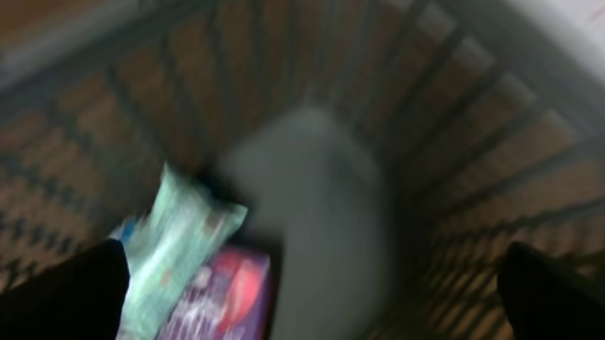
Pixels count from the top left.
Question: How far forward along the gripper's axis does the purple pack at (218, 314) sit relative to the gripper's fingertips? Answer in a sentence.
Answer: Moving straight along its axis, the tool tip reaches the level of the purple pack at (218, 314) after 161 mm.

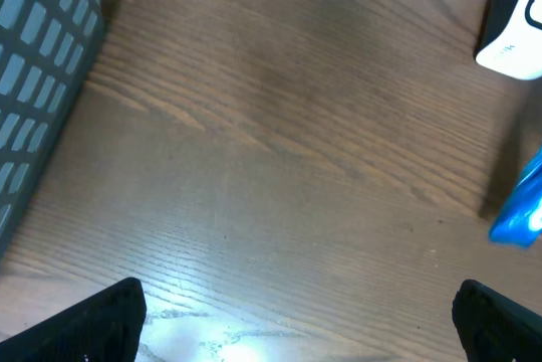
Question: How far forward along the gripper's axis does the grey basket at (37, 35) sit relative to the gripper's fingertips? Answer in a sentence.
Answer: Moving straight along its axis, the tool tip reaches the level of the grey basket at (37, 35) after 167 mm.

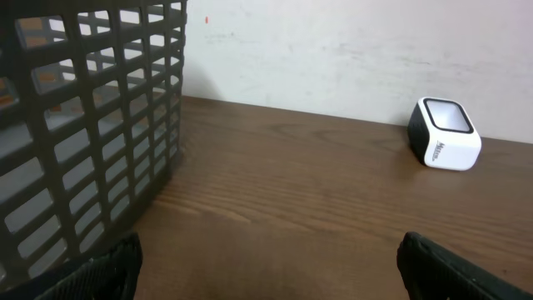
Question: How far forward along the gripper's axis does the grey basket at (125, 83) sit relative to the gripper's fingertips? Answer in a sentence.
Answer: Moving straight along its axis, the tool tip reaches the level of the grey basket at (125, 83) after 142 mm.

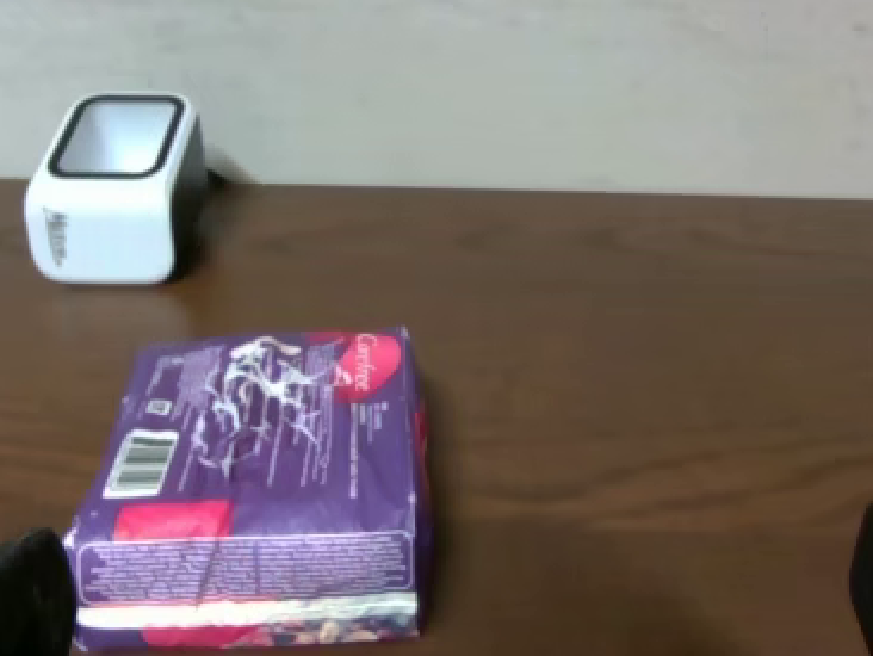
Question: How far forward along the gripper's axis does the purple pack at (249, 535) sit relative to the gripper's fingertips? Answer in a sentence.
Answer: Moving straight along its axis, the tool tip reaches the level of the purple pack at (249, 535) after 119 mm.

